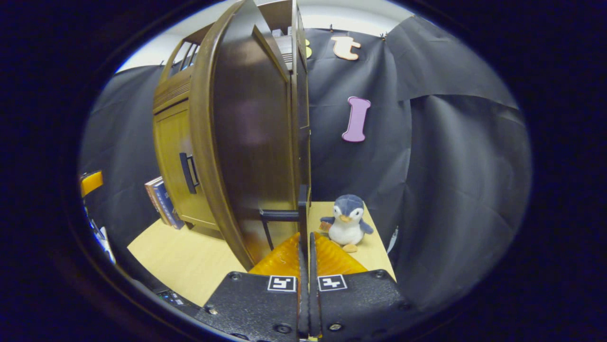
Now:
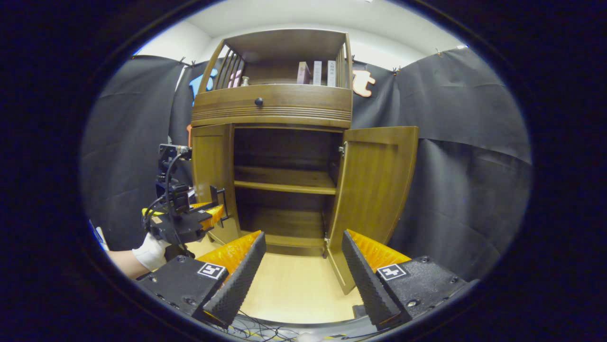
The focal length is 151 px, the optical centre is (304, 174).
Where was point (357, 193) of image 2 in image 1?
hidden
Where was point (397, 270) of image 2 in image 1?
on the gripper
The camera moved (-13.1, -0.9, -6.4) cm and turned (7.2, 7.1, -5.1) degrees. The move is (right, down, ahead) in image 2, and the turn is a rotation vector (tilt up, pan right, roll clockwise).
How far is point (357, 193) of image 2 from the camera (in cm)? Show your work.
Match in image 1: hidden, so can't triangulate
Depth ≈ 36.7 cm
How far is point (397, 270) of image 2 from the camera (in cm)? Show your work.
Match in image 1: it moves with the camera, so can't triangulate
Depth ≈ 6.0 cm
